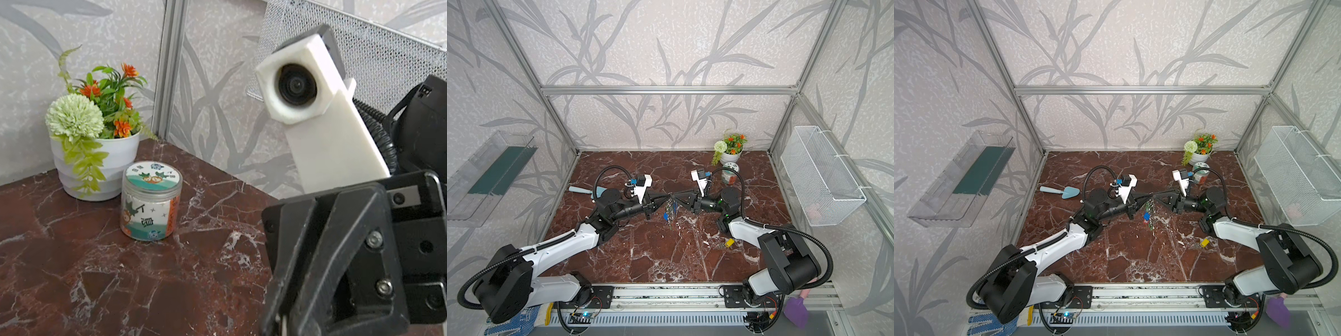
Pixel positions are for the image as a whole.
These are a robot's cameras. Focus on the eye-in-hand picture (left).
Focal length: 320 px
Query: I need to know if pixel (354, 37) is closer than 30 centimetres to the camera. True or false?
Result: false
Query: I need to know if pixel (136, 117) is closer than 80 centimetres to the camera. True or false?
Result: true
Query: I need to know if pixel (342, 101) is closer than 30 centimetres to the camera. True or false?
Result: true
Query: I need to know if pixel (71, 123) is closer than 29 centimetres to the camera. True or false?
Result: false
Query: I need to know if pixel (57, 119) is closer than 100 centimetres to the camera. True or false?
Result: true
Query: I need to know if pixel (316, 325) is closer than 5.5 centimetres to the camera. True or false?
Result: false
